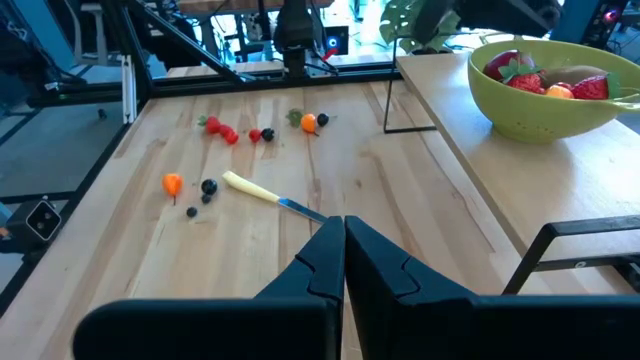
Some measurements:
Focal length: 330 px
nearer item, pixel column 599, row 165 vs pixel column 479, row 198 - Pixel column 599, row 165.
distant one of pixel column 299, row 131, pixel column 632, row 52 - Pixel column 632, row 52.
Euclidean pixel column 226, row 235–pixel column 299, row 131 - 271mm.
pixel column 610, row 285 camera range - 364mm.
